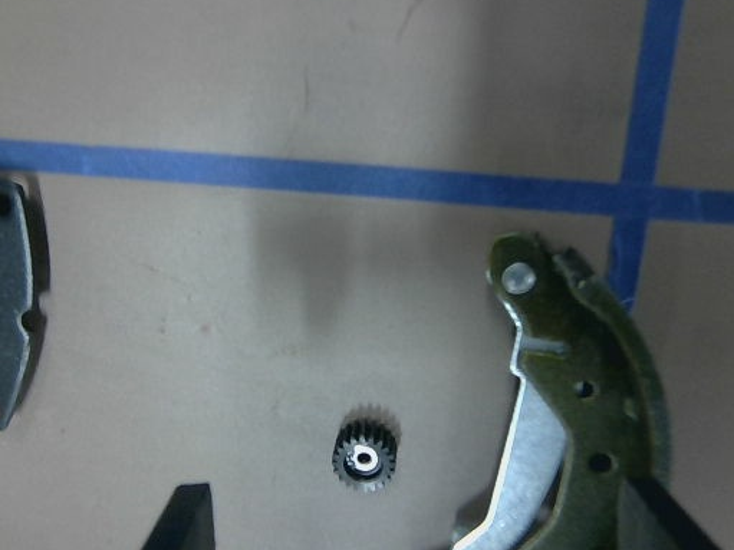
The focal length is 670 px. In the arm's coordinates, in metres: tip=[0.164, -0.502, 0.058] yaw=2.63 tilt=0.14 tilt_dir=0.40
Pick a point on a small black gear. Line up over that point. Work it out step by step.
Small black gear: at (367, 447)
Spot straight below the gripper: (414, 385)
Offset right in the image ≈ -0.017 m
Offset up in the image ≈ -0.020 m
Image right, in the arm's axes = (cos(yaw), sin(yaw)) = (cos(2.63), sin(2.63)) = (-0.872, 0.490)
Image up, in the arm's axes = (-sin(yaw), cos(yaw)) = (-0.490, -0.872)
Move = offset right × image right + offset up × image up = -0.017 × (-0.872, 0.490) + (-0.020) × (-0.490, -0.872) = (0.025, 0.009) m
New position = tip + move = (0.164, -0.502) + (0.025, 0.009) = (0.189, -0.493) m
Distance to move = √(0.025² + 0.009²) = 0.027 m
Already lined up (within 0.02 m)? 0.027 ≥ 0.02, so no
